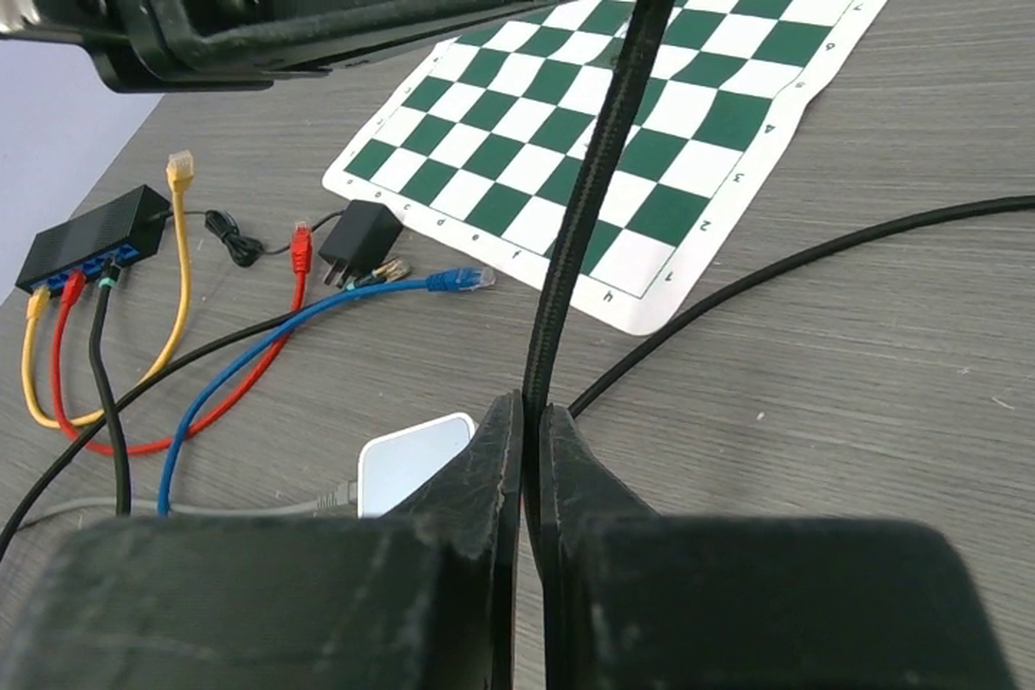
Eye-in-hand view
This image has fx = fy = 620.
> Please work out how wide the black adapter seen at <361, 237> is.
0.04 m.
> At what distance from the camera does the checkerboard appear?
0.46 m.
